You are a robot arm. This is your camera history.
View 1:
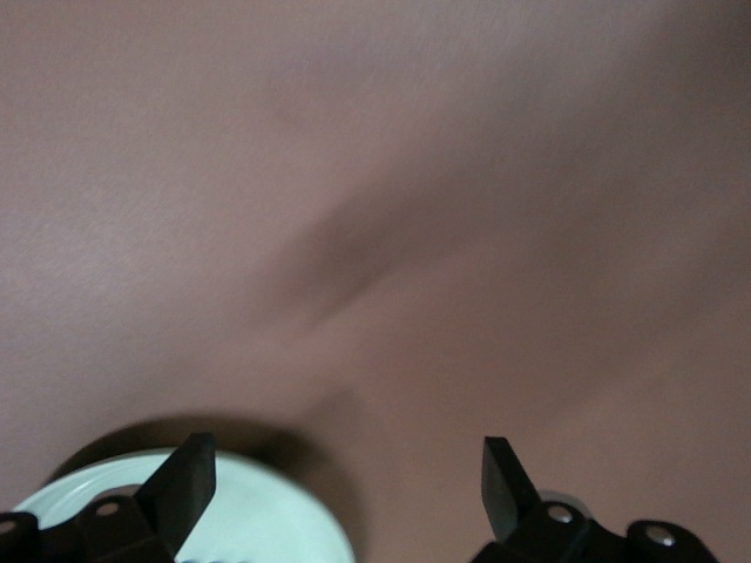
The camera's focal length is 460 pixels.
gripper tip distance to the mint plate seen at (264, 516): 138 millimeters
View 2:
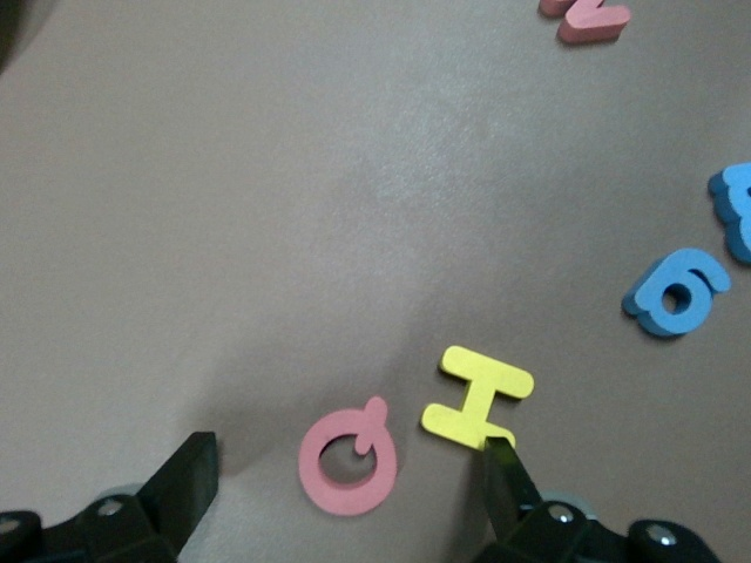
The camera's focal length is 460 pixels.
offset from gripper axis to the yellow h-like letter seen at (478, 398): 43 millimeters to the right, then 27 millimeters up
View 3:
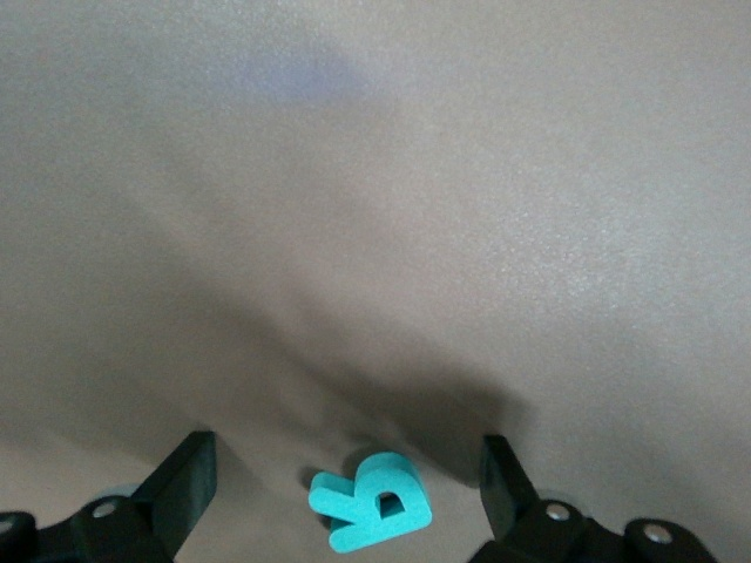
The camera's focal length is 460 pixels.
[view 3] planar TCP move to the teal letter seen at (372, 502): 8 millimeters to the right, then 1 millimeter down
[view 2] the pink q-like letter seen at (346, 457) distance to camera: 153 millimeters
